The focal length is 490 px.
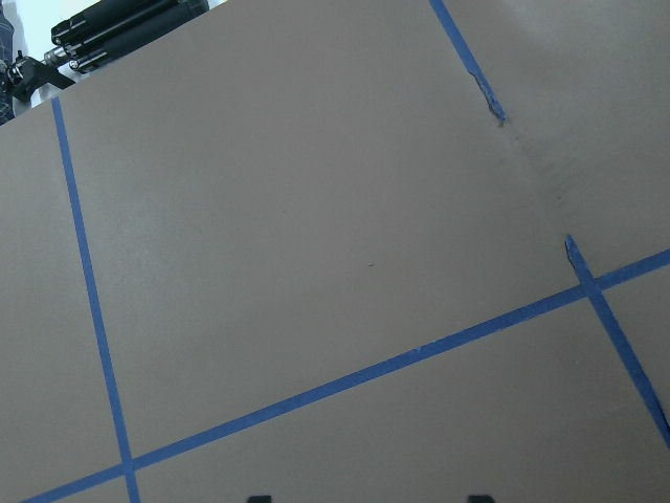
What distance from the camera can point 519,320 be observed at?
1.196 ft

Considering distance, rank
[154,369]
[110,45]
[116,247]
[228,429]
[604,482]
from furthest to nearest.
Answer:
1. [110,45]
2. [116,247]
3. [154,369]
4. [228,429]
5. [604,482]

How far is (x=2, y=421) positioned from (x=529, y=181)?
1.734 ft

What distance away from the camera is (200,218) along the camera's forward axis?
1.501 ft

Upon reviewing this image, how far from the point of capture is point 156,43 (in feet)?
1.697

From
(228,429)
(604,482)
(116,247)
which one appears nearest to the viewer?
(604,482)

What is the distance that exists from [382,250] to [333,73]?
0.177m

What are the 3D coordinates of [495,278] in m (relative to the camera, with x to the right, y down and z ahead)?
(0.123, 0.018, 0.376)

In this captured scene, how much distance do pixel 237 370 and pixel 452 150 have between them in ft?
0.853

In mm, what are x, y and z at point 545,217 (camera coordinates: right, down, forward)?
(162, -28, 375)

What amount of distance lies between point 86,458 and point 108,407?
4.8 cm

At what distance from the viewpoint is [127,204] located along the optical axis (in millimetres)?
483

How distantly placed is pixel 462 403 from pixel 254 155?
28.1cm

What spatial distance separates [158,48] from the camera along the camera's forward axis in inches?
20.33

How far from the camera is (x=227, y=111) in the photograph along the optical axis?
0.475 metres

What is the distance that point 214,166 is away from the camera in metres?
0.466

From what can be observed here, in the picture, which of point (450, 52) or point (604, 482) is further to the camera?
point (450, 52)

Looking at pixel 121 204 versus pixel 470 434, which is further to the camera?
pixel 121 204

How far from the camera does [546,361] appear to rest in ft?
1.160

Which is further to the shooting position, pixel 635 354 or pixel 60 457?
pixel 60 457

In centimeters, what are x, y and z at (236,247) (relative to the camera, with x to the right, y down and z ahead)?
(-9.0, -0.6, 44.1)

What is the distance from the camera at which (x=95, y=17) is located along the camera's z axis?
0.613 meters

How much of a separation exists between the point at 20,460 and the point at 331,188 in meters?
0.386
